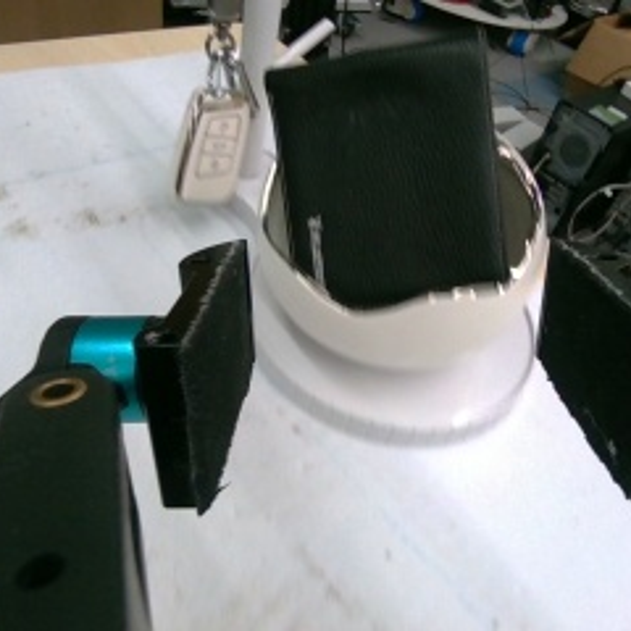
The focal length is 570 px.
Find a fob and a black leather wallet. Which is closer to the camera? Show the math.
Fob: pixel (219, 111), depth ≈ 31.7 cm
Black leather wallet: pixel (382, 111), depth ≈ 24.2 cm
Compare the depths: 24.2 < 31.7
Closer: black leather wallet
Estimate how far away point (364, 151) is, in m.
0.25
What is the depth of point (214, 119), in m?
0.32
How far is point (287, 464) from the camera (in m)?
0.26
